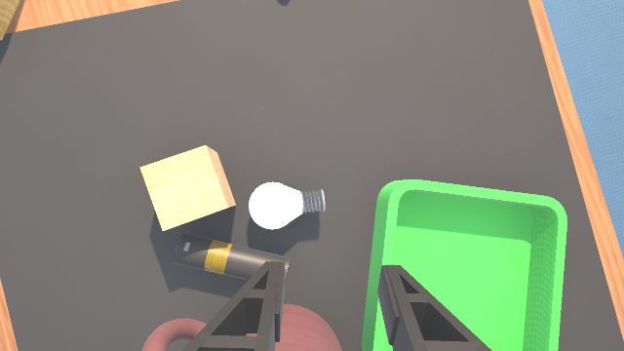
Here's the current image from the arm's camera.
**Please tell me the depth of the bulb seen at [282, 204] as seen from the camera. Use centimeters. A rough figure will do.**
I'd say 19 centimeters.

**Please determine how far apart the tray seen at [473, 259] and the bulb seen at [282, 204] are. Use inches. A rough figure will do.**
They're about 5 inches apart.

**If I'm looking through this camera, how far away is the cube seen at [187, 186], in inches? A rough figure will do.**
Around 7 inches.

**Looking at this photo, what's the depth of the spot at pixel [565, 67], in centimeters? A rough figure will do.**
Somewhere near 100 centimeters.

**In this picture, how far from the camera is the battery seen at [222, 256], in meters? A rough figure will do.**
Roughly 0.20 meters.

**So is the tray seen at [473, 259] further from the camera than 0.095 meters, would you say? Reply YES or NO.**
YES

